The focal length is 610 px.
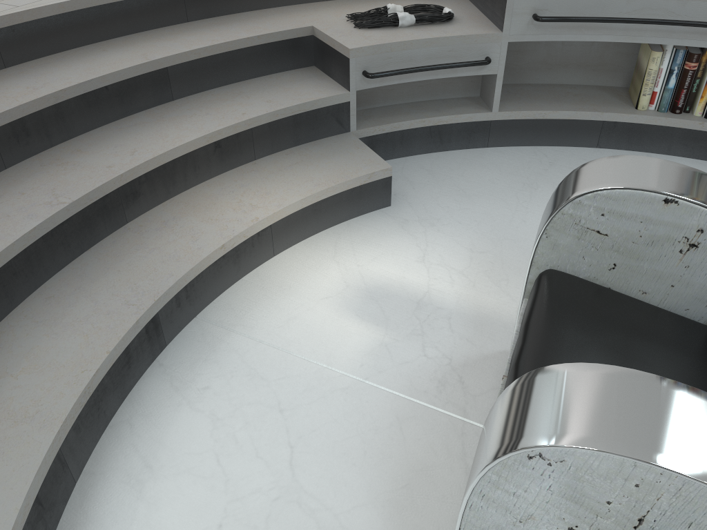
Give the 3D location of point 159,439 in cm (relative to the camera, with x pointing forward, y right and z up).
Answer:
(153, -48, -48)

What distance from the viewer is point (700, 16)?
94.5 inches

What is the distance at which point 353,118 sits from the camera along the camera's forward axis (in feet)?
8.29

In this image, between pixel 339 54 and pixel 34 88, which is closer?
pixel 34 88

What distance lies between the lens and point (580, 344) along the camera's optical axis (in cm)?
119

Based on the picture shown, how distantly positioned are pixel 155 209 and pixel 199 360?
0.61 meters

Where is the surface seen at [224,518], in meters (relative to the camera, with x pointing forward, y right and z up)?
(1.36, -0.29, -0.60)

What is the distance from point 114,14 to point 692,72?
239 cm

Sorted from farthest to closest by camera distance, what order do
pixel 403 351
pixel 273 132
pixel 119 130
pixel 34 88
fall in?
pixel 273 132, pixel 119 130, pixel 34 88, pixel 403 351

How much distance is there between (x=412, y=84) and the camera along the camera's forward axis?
276 centimetres

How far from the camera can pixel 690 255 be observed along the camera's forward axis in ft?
4.13

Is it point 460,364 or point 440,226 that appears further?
point 440,226

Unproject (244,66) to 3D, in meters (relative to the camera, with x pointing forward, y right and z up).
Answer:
(2.53, -0.45, 0.74)

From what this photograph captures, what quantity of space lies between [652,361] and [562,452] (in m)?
0.53

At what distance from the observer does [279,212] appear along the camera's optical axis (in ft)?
6.79

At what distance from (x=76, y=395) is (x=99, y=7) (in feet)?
5.37

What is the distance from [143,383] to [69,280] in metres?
0.38

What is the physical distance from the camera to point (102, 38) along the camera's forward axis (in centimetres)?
244

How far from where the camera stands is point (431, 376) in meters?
1.69

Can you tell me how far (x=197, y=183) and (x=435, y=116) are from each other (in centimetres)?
109

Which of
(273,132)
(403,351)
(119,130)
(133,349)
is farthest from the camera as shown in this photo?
(273,132)

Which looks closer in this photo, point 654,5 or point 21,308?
point 21,308

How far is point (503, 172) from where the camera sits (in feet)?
8.59
